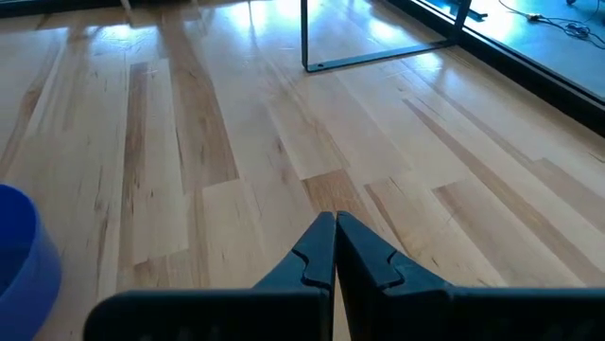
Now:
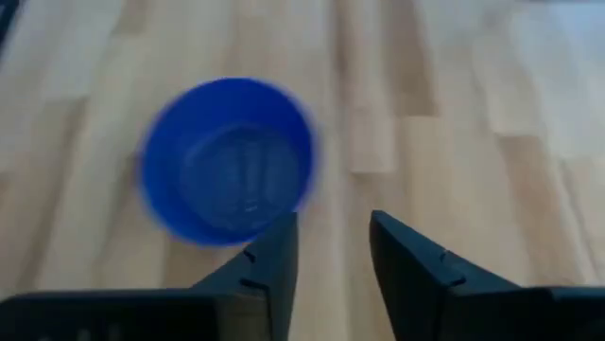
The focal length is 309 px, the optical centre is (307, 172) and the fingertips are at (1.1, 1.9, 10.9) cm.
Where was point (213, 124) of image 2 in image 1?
out of view
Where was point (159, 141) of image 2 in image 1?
out of view
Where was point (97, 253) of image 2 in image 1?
out of view
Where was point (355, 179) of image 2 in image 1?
[135, 271]
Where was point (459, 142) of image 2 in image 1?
[262, 197]
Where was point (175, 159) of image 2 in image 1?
out of view
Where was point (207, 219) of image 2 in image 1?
out of view
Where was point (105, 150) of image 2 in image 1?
out of view
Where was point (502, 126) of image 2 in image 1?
[306, 172]
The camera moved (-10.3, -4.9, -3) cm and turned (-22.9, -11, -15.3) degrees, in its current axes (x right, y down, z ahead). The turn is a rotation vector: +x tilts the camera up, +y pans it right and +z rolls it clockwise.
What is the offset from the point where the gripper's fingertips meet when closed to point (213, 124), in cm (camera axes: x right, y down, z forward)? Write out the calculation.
In image 1: out of view, so can't triangulate
Depth ≈ 24.6 cm
Right of the camera = (x - centre x) × depth / focal length = (213 - 307) × 24.6 / 309 = -7.5 cm
Down from the camera = (y - centre y) × depth / focal length = (124 - 172) × 24.6 / 309 = -3.8 cm
From the fingertips = (right, down, depth) - fingertips = (-7.5, -3.8, 24.6) - (1.1, 1.9, 10.9) = (-8.6, -5.7, 13.7) cm
Would closing now pinch that exact spot? no
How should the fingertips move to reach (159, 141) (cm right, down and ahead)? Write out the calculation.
In image 1: out of view, so can't triangulate
Depth ≈ 22.1 cm
Right of the camera = (x - centre x) × depth / focal length = (159 - 307) × 22.1 / 309 = -10.6 cm
Down from the camera = (y - centre y) × depth / focal length = (141 - 172) × 22.1 / 309 = -2.2 cm
From the fingertips = (right, down, depth) - fingertips = (-10.6, -2.2, 22.1) - (1.1, 1.9, 10.9) = (-11.7, -4.1, 11.2) cm
Would closing now pinch that exact spot? no
